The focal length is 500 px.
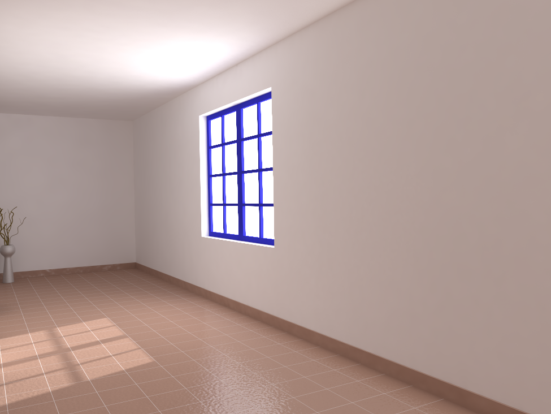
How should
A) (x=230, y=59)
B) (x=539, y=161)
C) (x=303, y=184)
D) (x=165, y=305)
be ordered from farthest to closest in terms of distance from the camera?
(x=165, y=305), (x=230, y=59), (x=303, y=184), (x=539, y=161)

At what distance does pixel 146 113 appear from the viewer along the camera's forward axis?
25.5 feet

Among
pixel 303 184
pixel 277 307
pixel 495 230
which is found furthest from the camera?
pixel 277 307

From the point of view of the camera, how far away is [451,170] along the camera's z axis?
2766 millimetres

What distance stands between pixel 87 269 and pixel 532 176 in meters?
7.28

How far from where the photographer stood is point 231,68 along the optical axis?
513 centimetres

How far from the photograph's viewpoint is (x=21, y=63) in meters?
4.82

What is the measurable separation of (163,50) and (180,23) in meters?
0.73

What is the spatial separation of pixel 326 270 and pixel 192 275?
2.85 metres

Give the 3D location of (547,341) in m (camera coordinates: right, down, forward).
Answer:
(1.26, 0.62, 2.32)

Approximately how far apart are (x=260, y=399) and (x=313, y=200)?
160 cm

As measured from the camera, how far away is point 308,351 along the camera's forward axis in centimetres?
376

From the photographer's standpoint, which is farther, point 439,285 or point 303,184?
point 303,184

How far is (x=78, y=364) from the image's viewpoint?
3.56 metres

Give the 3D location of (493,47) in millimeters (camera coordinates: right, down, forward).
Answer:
(1100, -805, 2520)

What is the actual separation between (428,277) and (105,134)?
22.0ft

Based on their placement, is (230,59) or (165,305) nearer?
(230,59)

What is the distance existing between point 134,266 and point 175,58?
471 cm

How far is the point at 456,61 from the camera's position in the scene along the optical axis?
272 centimetres

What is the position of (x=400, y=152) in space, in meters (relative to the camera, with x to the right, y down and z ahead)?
(0.77, -0.34, 3.10)

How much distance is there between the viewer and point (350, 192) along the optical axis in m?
3.53

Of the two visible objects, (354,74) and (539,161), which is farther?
(354,74)

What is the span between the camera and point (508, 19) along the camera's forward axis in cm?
245
